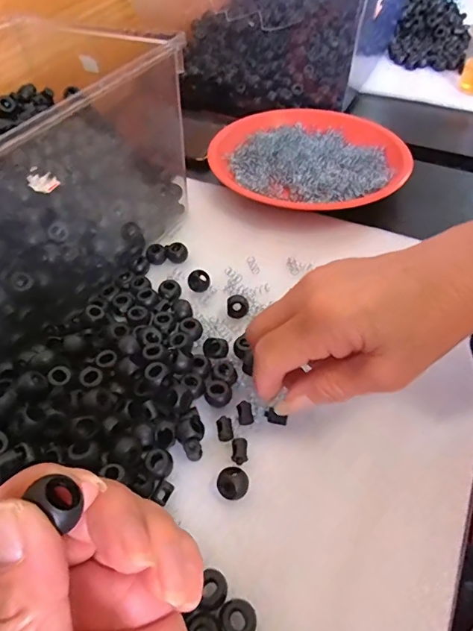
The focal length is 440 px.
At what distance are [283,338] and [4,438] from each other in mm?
163

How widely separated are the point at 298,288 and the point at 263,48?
1.561 ft

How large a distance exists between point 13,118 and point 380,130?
0.36 m

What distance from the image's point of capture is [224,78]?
557 mm

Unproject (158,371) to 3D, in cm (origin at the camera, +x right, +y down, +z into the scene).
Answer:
(-4.9, 3.6, 28.1)

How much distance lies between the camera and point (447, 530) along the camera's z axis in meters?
0.24

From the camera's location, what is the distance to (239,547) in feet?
0.79

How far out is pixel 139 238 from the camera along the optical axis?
0.38 metres

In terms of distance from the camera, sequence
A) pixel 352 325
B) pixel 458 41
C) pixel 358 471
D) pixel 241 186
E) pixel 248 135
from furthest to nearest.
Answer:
pixel 458 41, pixel 248 135, pixel 241 186, pixel 358 471, pixel 352 325

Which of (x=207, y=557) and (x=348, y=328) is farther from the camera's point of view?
(x=207, y=557)

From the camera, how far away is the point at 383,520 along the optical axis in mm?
252

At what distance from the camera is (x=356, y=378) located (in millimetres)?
221

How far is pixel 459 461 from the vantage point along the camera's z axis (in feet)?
0.87

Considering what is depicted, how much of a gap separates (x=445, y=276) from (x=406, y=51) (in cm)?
57.8

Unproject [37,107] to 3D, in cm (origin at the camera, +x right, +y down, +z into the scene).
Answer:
(-18.2, -19.1, 40.6)

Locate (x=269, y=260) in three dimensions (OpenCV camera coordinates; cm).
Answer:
(2.8, -4.6, 37.0)

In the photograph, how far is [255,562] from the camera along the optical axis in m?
0.23

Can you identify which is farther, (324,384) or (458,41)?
(458,41)

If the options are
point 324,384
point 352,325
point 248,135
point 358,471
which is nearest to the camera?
point 352,325

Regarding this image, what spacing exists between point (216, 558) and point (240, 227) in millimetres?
270

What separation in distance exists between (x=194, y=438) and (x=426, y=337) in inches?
5.64

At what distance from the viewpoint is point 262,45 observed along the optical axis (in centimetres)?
57.3

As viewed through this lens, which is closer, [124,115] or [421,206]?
[421,206]
